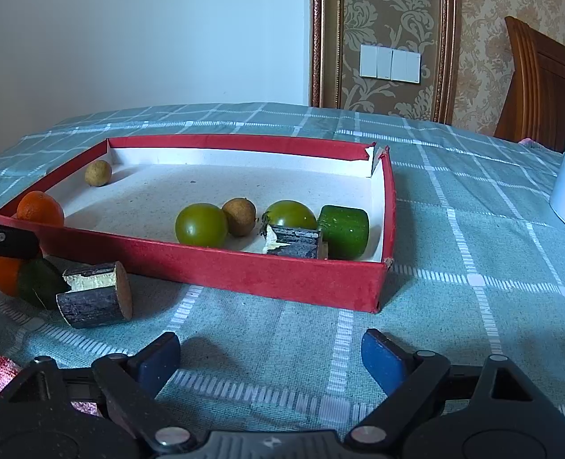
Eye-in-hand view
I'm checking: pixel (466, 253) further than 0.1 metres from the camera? Yes
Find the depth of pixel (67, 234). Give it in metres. The camera is 0.191 metres from pixel (67, 234).
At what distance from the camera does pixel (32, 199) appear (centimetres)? Estimated at 21.2 centimetres.
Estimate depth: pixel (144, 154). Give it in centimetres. Close to 36.2 centimetres.
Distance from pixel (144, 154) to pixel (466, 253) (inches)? Looks like 13.7 inches.
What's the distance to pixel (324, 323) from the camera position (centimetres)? The camera is 17.2 centimetres from pixel (324, 323).
